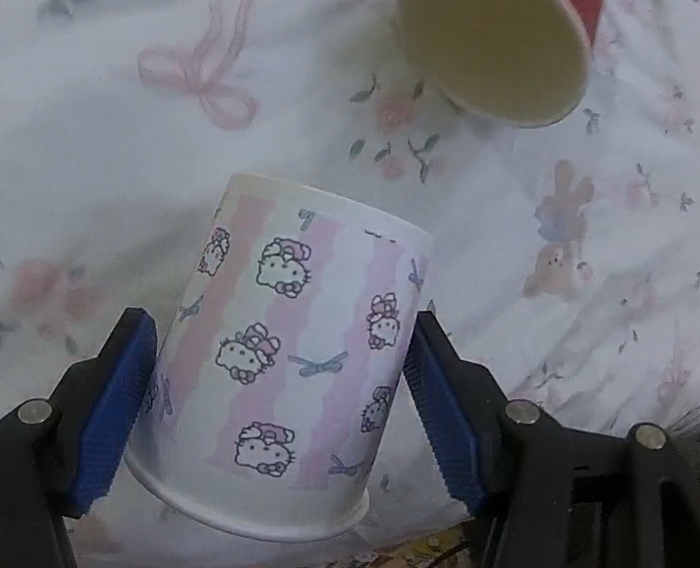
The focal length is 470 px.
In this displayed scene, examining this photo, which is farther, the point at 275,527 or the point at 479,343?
the point at 479,343

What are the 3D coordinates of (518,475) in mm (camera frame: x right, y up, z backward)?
(28, -32, -69)

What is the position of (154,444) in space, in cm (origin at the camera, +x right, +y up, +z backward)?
(-4.0, -3.6, -9.0)

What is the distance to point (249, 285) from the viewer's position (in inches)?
3.53

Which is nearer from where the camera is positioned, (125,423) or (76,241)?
(125,423)

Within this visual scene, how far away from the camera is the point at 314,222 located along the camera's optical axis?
0.090 metres

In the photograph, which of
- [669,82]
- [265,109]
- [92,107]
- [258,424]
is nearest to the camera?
[258,424]

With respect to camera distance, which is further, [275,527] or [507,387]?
[507,387]

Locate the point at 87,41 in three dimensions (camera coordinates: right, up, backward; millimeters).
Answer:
(-93, 85, -133)

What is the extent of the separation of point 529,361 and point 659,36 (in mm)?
270

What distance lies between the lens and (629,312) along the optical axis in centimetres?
28.2

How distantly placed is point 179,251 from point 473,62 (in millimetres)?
140

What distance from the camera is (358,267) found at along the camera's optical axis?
9.2 centimetres

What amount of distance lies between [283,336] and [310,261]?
0.015m

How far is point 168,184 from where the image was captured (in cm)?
15.5

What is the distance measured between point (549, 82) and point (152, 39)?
0.153 m

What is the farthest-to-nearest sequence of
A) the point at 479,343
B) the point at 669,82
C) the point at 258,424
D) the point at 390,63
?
the point at 669,82, the point at 479,343, the point at 390,63, the point at 258,424

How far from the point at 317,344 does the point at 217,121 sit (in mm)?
108

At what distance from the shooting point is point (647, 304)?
0.957ft

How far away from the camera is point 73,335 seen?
5.73 inches

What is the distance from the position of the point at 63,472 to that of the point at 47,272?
102 mm

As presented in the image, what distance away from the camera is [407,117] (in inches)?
7.81

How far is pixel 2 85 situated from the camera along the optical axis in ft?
0.394
